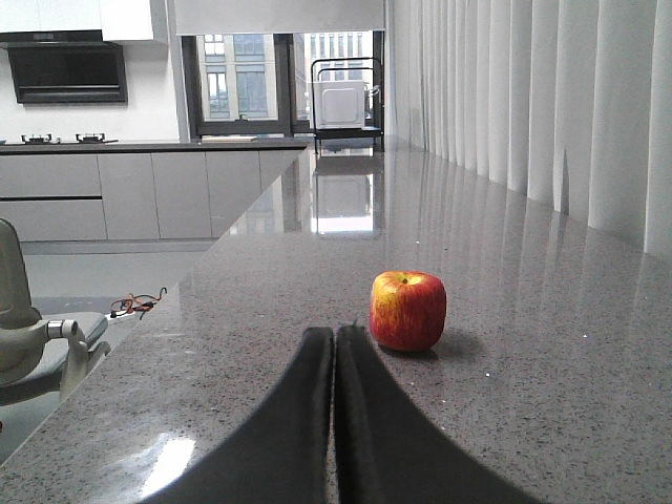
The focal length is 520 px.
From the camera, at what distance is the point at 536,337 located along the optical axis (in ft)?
1.606

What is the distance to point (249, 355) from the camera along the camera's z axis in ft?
1.550

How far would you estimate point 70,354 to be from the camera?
1303 mm

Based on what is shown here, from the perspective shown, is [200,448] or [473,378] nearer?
[200,448]

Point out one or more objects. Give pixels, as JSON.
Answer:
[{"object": "gas hob", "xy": [47, 138]}]

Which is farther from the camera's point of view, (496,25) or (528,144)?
(496,25)

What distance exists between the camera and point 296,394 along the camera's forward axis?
90mm

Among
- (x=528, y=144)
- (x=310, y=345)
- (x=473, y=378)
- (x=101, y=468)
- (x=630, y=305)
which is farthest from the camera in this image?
(x=528, y=144)

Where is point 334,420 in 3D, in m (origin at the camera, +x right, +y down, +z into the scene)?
(0.000, 0.036, 0.102)

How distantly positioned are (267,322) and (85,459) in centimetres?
23.2

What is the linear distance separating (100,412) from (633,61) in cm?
85.1

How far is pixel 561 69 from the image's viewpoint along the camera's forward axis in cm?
100.7

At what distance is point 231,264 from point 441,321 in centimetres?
39.9

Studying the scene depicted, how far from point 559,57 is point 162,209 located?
3.450m

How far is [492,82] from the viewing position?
1.451 m

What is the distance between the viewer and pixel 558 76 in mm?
1020

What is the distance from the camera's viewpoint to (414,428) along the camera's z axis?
0.082 meters

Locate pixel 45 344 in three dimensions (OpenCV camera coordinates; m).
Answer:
(-0.750, 0.286, 1.361)
